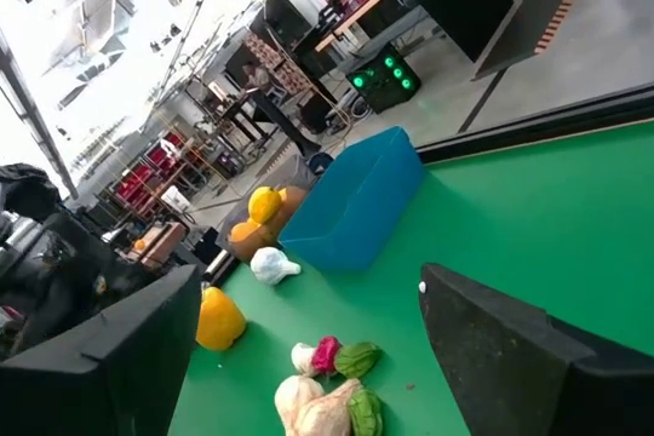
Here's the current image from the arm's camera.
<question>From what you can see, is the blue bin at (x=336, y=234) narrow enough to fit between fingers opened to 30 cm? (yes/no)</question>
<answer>yes</answer>
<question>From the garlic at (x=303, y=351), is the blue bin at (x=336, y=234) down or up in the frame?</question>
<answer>up</answer>
